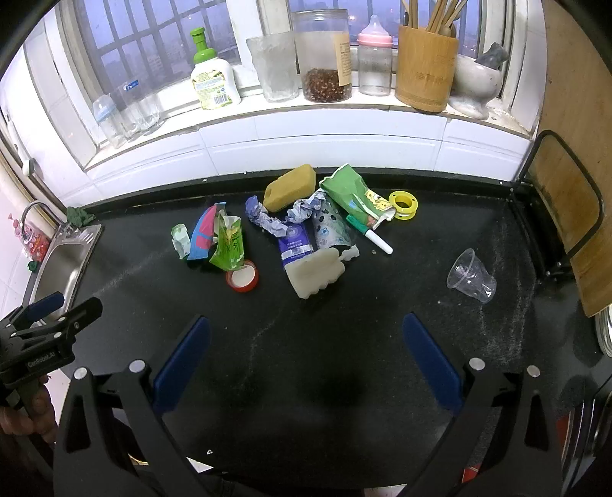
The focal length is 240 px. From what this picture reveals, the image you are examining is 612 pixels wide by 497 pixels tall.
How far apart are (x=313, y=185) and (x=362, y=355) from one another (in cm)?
27.9

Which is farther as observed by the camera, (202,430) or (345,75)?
(345,75)

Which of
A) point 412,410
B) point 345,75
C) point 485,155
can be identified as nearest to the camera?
point 412,410

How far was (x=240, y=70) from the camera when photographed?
1.085 feet

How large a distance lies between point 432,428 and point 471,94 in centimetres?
51.8

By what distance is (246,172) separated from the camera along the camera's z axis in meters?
0.455

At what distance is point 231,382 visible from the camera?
0.939 ft

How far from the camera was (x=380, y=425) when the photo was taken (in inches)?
9.23

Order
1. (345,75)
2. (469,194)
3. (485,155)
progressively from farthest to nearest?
(469,194), (485,155), (345,75)

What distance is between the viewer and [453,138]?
0.332 m

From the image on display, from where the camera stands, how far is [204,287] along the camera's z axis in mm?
371

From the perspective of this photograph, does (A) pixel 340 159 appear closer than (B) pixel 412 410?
No

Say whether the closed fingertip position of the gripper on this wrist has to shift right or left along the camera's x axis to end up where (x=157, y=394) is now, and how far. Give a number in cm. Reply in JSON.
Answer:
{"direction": "left", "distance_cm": 5.1}

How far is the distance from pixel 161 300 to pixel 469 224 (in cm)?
60.0

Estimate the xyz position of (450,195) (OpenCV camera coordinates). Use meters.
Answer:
(0.300, -0.118, 0.419)

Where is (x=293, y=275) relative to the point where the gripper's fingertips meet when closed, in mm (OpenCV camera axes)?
(-19, -4, 180)

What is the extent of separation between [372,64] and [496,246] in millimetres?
396

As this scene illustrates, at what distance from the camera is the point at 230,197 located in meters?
0.480

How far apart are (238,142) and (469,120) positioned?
1.408 feet

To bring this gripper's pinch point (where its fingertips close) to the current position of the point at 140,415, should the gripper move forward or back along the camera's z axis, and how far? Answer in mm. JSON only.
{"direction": "back", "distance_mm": 87}

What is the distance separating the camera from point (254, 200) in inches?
16.49

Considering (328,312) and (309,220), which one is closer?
(328,312)

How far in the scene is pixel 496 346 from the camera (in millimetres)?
256

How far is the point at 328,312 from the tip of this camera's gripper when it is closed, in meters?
0.208

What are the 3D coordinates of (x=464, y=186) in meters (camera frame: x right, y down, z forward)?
(0.331, -0.136, 0.402)

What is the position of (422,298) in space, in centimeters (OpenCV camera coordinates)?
(17.3, 7.1, 32.0)

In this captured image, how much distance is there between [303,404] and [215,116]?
1.595 feet
